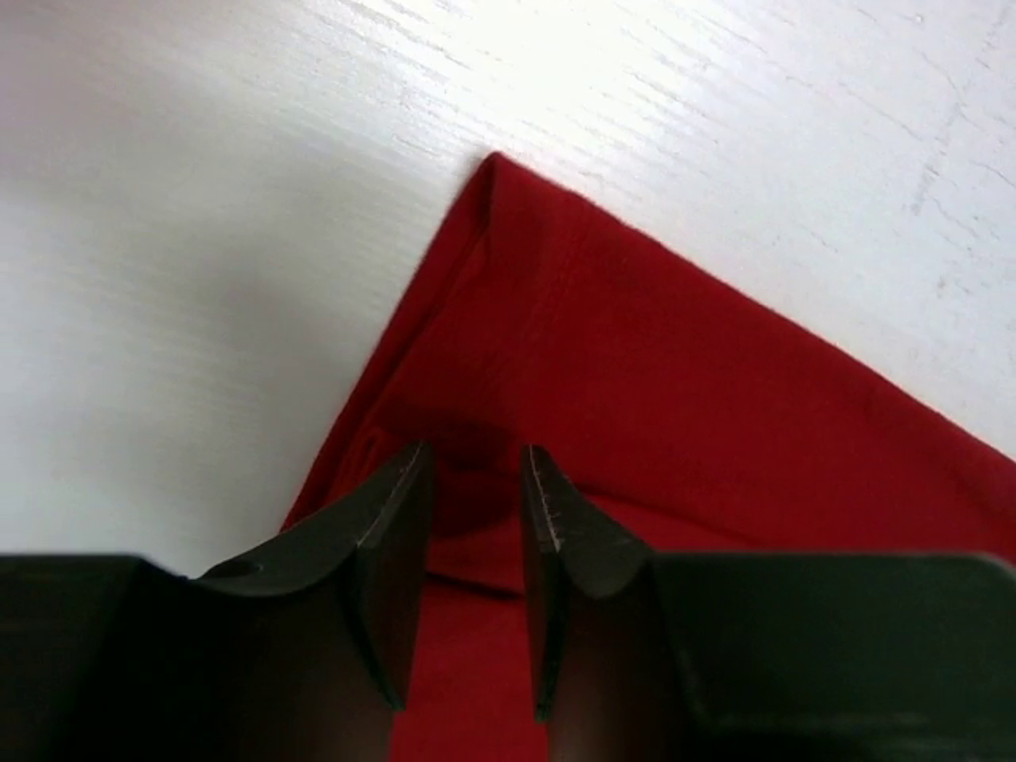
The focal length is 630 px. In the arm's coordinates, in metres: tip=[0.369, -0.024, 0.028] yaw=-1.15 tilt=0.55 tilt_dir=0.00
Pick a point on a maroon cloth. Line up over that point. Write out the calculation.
Maroon cloth: pixel (683, 397)
Spot straight below the gripper: (462, 431)
Gap right in the image: about 0.063 m
Gap up in the image: about 0.004 m
Image right, in the arm's axes = (cos(yaw), sin(yaw)) = (cos(-1.15), sin(-1.15)) = (0.408, -0.913)
Image up, in the arm's axes = (-sin(yaw), cos(yaw)) = (0.913, 0.408)
Move = gap right * image right + gap up * image up = 0.063 * (0.408, -0.913) + 0.004 * (0.913, 0.408) = (0.029, -0.056) m
New position = tip + move = (0.369, -0.024) + (0.029, -0.056) = (0.398, -0.080) m
Distance to move = sqrt(0.029^2 + (-0.056)^2) = 0.063 m
Already lined up (within 0.02 m)? 0.063 >= 0.02, so no
